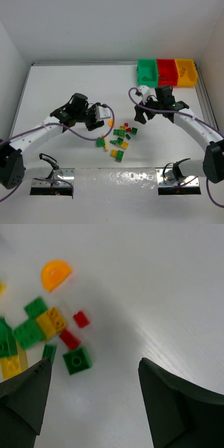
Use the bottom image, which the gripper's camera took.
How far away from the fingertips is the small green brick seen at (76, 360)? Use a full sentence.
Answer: The separation between the fingertips and the small green brick seen at (76, 360) measures 12.2 cm.
